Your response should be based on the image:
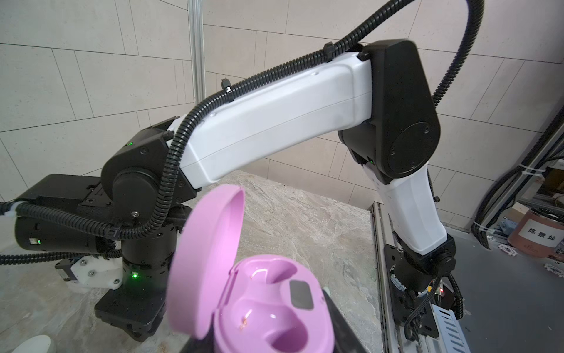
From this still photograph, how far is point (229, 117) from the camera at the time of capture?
166 mm

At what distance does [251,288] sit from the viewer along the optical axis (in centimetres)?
7.5

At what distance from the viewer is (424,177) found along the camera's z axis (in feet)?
0.833

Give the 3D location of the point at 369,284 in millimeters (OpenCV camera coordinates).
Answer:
(209, 205, 432)

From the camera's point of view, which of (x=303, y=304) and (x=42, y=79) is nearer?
(x=303, y=304)

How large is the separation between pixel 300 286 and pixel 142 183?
155 millimetres

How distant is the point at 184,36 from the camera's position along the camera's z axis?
2.127ft

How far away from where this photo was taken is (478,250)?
0.554 metres

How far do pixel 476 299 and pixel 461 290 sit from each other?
27 millimetres

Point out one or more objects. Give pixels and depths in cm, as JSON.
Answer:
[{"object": "case", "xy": [268, 305], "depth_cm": 6.8}]

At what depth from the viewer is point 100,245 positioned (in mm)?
200

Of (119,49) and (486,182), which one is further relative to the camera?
(486,182)

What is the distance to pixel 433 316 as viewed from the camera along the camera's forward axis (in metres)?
0.378

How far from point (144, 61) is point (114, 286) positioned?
0.570m

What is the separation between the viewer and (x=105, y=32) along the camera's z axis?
46.0 cm

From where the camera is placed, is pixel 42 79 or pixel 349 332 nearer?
pixel 349 332

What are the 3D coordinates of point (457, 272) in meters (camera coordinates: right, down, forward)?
(0.447, 0.201, 0.479)

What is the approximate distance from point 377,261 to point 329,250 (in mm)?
125
